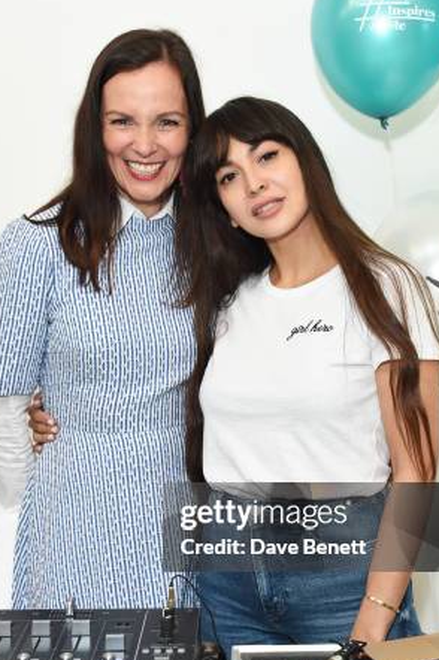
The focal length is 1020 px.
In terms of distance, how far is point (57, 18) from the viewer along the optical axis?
9.09 ft

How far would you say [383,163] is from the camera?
2.80 m

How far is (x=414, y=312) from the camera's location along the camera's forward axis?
1.63 metres

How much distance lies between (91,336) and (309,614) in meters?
0.57

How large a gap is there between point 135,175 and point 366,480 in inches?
25.8

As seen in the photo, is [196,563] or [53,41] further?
[53,41]

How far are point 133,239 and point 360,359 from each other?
18.3 inches

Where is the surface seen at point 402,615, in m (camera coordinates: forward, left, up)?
(1.60, -0.29, -0.45)

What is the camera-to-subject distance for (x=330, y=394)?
162 cm

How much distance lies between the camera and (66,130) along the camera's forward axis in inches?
110

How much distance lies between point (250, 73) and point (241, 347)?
1.26 m

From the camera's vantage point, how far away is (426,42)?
86.4 inches

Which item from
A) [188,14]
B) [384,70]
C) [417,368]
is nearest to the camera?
[417,368]

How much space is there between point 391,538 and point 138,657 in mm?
631

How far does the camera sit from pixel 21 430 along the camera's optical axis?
1.78 meters

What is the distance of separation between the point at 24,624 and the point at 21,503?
2.13 ft

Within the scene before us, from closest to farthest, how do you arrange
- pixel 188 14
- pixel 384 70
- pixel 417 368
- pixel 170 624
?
pixel 170 624
pixel 417 368
pixel 384 70
pixel 188 14

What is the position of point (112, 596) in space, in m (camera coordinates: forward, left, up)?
(1.66, 0.17, -0.43)

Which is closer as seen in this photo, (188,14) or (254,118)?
(254,118)

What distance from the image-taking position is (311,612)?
1589mm

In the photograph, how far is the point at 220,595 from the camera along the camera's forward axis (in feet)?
5.39

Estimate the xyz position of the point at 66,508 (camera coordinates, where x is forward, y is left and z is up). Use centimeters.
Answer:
(170, 25, -30)

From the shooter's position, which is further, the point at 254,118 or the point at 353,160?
the point at 353,160
